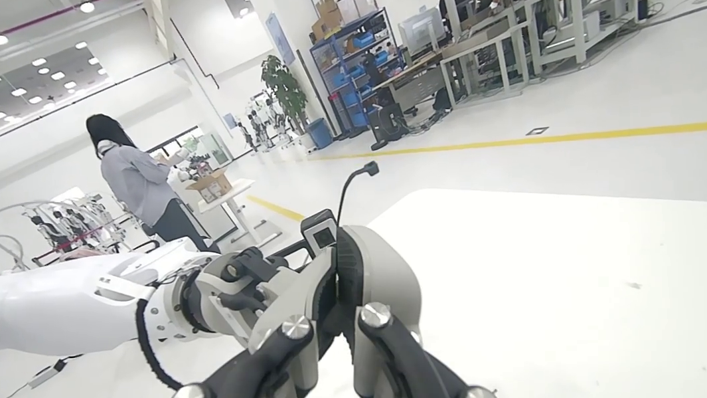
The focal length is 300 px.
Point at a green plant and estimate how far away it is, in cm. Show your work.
Pixel: (277, 76)
Edges: (265, 59), (307, 120)
Size in the image = √((307 - 265)² + (120 - 59)²) = 74 px
Physical size ≈ 127.3 cm
Distance from the camera = focal length · physical size / size in the image = 300 · 127.3 / 74 = 516.1 cm
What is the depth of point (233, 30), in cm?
576.8
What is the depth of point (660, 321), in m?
0.30
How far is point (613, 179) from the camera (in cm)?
157.4
